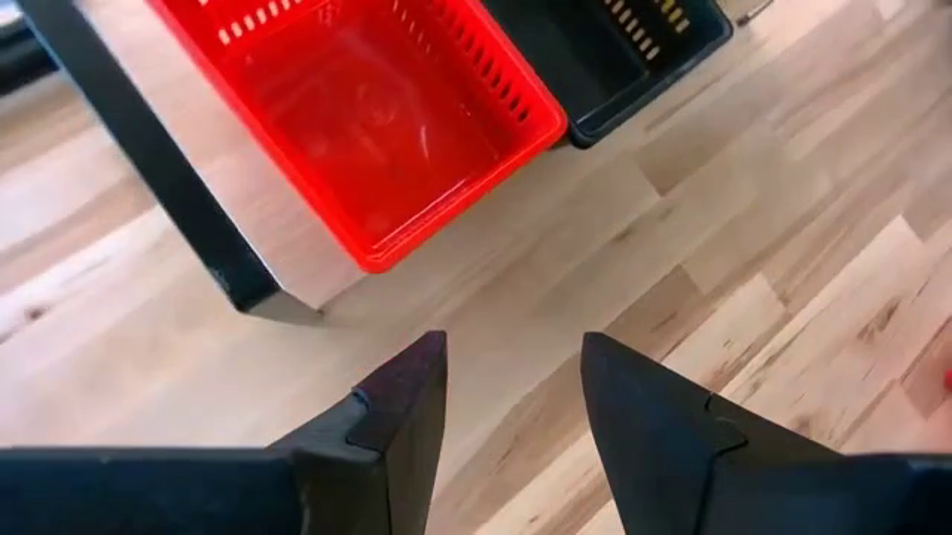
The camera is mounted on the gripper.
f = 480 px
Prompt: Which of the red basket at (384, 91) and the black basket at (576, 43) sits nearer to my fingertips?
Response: red basket

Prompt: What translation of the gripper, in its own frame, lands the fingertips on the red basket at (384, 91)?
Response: left: 65 mm, up: 59 mm, forward: 197 mm

